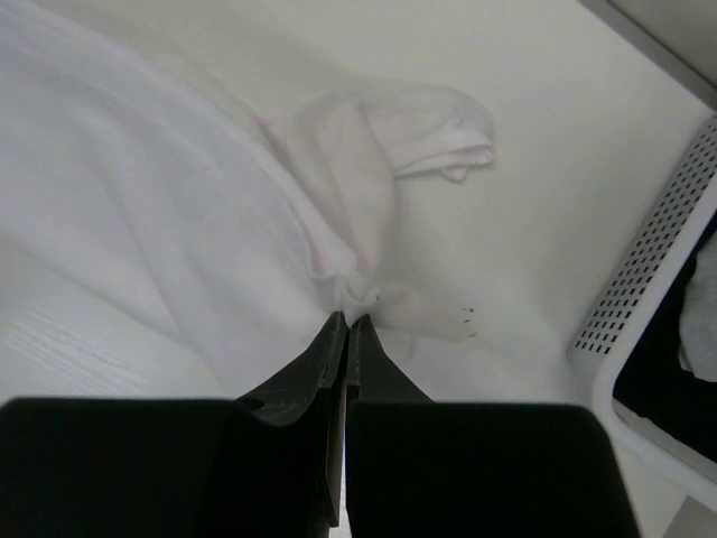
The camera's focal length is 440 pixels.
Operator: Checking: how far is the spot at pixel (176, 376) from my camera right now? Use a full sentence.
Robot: The camera is separated from the spot at pixel (176, 376) by 0.357 metres.
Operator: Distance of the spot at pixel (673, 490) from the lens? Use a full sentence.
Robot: The depth of the spot at pixel (673, 490) is 0.429 metres.
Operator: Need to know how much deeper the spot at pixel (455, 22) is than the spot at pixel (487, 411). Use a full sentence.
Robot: Depth-wise, the spot at pixel (455, 22) exceeds the spot at pixel (487, 411) by 0.344 metres.
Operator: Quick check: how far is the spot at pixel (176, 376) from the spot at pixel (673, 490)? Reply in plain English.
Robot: Straight-line distance, the spot at pixel (176, 376) to the spot at pixel (673, 490): 0.482 metres.
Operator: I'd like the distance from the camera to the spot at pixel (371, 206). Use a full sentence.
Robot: The range from the camera to the spot at pixel (371, 206) is 0.354 metres.
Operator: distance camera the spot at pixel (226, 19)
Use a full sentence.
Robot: The spot at pixel (226, 19) has a depth from the camera of 0.351 metres.
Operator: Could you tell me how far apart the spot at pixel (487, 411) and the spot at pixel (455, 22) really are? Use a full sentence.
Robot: The vector from the spot at pixel (487, 411) to the spot at pixel (455, 22) has a length of 0.414 metres.
